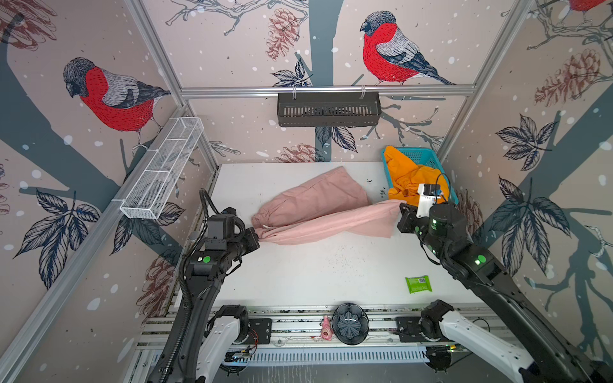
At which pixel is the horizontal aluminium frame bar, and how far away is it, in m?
(289, 92), 0.914 m
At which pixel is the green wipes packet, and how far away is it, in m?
(422, 283), 0.833 m
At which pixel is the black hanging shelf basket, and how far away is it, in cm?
(362, 108), 95.6 cm
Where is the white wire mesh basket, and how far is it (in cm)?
(162, 164), 80.2 cm
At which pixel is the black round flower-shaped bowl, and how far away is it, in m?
(350, 323), 0.750 m
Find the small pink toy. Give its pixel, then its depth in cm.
(327, 331), 71.3 cm
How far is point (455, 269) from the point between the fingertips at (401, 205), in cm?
26.0
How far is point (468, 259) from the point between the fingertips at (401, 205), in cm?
26.1
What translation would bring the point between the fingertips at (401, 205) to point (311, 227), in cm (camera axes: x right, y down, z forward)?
-27.5, 7.3, 2.5
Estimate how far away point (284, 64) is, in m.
0.887
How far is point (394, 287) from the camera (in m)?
0.833
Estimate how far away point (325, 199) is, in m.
1.075
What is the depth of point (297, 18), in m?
0.787
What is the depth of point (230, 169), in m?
1.223
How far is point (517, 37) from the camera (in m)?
0.776
